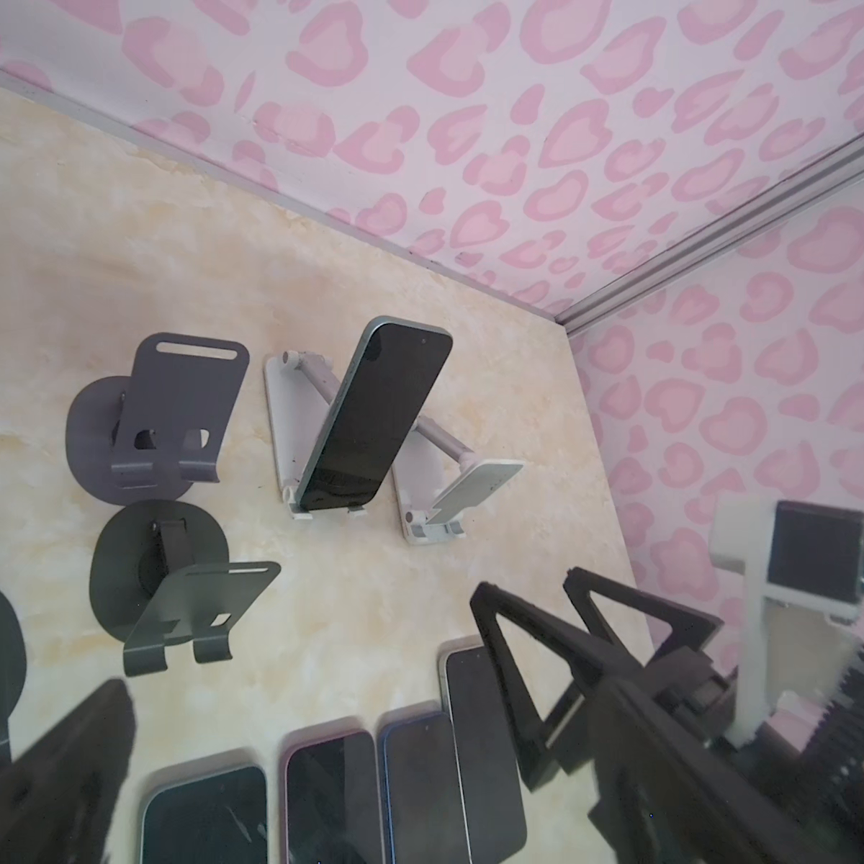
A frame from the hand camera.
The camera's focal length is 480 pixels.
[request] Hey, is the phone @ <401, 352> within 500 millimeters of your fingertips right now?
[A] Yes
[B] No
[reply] A
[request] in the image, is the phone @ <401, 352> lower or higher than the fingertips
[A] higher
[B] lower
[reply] A
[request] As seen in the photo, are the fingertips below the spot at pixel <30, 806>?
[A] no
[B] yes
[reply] A
